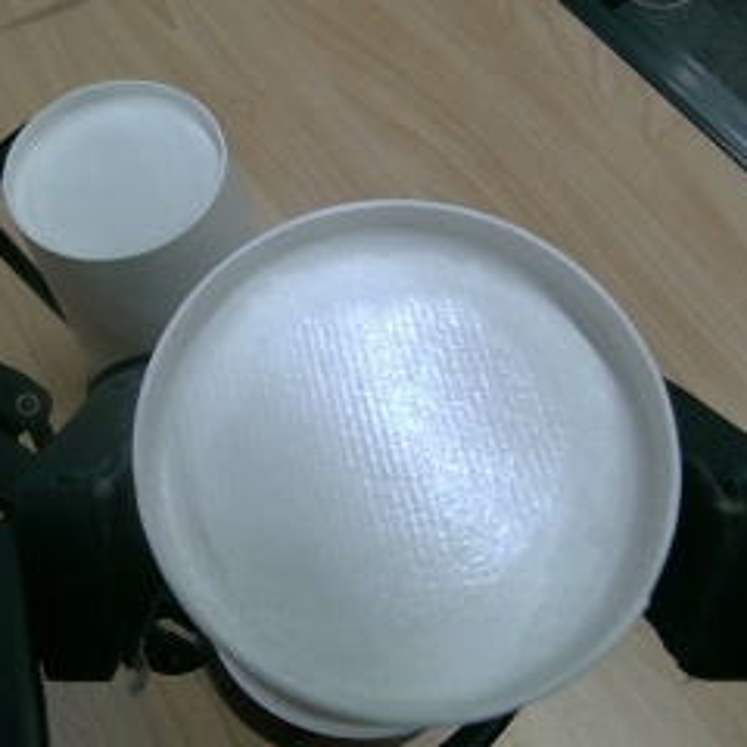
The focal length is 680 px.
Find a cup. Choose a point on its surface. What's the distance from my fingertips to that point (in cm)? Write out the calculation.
Where the fingertips would meet: pixel (379, 412), depth ~ 11.2 cm
Cup: pixel (126, 200), depth ~ 16.2 cm
Ahead = object depth - fingertip depth = 16.2 - 11.2 = 5.0 cm
Right of the fingertips ~ -5.7 cm
Down from the fingertips ~ -4.8 cm
Straight-line distance = sqrt(ahead**2 + right**2 + down**2) = sqrt(5.0**2 + (-5.7)**2 + (-4.8)**2) = 9.0 cm
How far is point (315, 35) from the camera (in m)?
0.383
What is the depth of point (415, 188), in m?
0.341
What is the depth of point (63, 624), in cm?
7.0
